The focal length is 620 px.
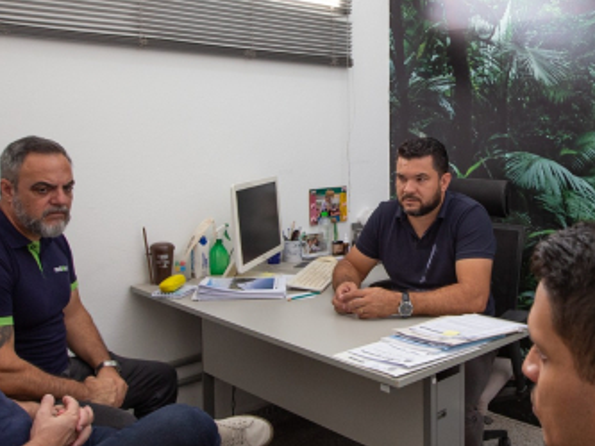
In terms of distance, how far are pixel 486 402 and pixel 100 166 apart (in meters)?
1.83

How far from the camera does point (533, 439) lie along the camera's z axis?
3004 millimetres

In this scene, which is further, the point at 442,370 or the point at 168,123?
the point at 168,123

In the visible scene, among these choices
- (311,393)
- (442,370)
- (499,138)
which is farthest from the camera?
(499,138)

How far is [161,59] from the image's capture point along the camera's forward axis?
9.25ft

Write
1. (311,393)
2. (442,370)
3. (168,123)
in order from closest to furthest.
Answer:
(442,370)
(311,393)
(168,123)

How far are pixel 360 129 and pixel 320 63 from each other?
1.57ft

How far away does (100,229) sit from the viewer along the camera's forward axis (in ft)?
8.75

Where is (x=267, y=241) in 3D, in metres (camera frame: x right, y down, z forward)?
(-0.15, 0.09, 3.01)

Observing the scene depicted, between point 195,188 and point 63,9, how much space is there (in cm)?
98

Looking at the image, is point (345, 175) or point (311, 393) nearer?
point (311, 393)

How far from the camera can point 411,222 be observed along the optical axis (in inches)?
107

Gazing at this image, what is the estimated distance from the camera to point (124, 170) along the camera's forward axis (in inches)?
107

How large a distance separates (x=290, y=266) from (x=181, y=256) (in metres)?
0.58

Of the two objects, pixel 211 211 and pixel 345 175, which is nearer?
pixel 211 211

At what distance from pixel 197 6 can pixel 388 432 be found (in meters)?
2.07

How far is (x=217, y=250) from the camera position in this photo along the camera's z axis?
2911mm

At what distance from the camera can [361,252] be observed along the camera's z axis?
9.35 feet

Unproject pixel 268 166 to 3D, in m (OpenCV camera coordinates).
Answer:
(-0.16, -0.30, 3.32)

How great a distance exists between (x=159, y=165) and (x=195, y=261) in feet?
1.57

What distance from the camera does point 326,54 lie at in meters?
3.54

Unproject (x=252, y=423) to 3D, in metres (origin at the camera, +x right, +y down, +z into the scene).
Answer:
(-0.16, 0.71, 2.20)

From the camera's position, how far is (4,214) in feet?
6.74
